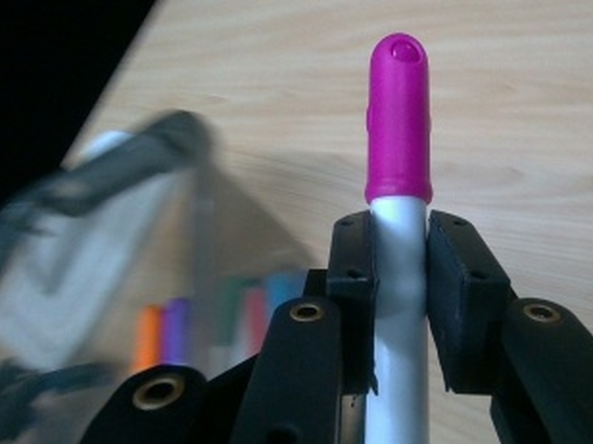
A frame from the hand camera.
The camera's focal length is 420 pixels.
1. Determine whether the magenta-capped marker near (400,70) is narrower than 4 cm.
yes
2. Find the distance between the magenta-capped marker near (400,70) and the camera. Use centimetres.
Approximately 10 cm.
